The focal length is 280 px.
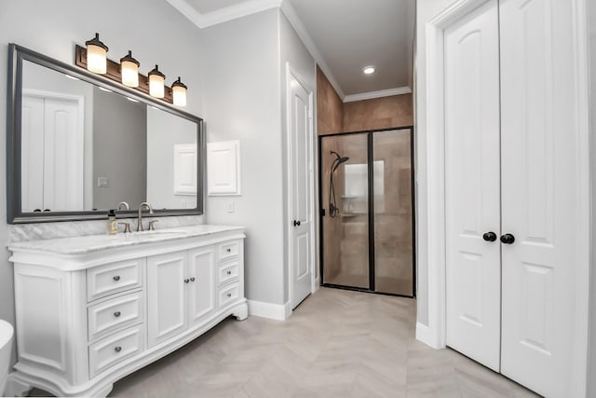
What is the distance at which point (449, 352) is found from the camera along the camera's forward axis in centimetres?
200

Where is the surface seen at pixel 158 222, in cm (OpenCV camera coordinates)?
(-122, 20, 244)

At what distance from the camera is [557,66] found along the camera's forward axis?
1438 millimetres

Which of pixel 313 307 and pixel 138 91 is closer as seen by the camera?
pixel 138 91

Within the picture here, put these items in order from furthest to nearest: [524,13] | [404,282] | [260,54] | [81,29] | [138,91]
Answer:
1. [404,282]
2. [260,54]
3. [138,91]
4. [81,29]
5. [524,13]

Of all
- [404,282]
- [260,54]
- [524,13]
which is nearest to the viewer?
[524,13]

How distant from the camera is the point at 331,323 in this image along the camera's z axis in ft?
8.25

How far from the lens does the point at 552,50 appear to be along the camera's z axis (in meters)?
1.46

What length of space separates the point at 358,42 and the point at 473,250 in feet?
9.10

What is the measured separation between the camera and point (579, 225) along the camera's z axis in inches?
51.1

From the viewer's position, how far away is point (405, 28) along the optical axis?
3.16 metres

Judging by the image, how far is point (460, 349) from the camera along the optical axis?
1.96 meters

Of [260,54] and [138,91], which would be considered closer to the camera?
[138,91]

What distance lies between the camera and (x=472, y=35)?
1870mm

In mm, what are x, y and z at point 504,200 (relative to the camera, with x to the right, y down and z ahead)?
(1262, 11, 1709)

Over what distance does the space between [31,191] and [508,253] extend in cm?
284

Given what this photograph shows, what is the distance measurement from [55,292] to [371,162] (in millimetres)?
3039

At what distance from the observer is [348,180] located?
3549mm

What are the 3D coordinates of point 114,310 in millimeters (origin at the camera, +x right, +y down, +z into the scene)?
(-1004, 610, 1524)

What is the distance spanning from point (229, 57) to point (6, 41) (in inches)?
65.7

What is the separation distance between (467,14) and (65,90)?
2683 mm

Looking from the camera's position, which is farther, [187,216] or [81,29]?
[187,216]

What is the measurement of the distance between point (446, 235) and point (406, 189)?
1.26 meters
